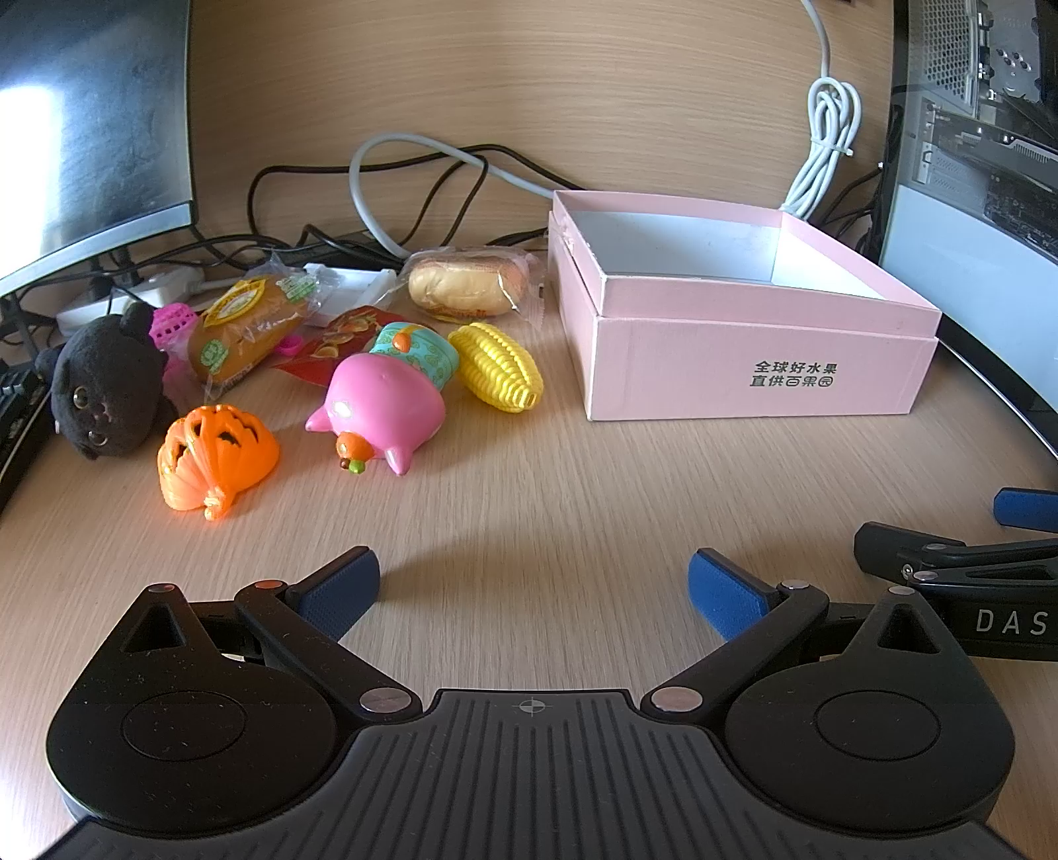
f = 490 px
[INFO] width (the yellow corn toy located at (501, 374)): 2.9cm
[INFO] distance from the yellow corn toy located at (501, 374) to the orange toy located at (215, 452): 12.1cm
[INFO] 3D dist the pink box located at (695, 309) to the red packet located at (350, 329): 17.6cm
